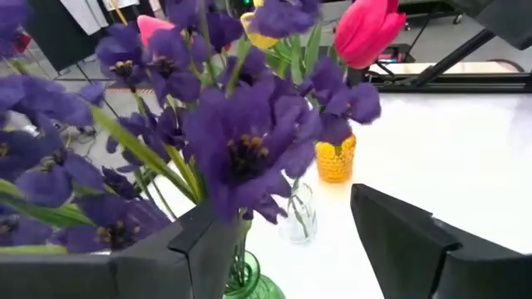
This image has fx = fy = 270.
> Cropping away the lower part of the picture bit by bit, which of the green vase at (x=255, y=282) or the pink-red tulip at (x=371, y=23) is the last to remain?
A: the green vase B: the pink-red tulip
B
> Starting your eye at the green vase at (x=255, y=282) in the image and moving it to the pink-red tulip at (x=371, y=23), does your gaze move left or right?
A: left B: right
B
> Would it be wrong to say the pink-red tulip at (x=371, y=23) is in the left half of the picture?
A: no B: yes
B
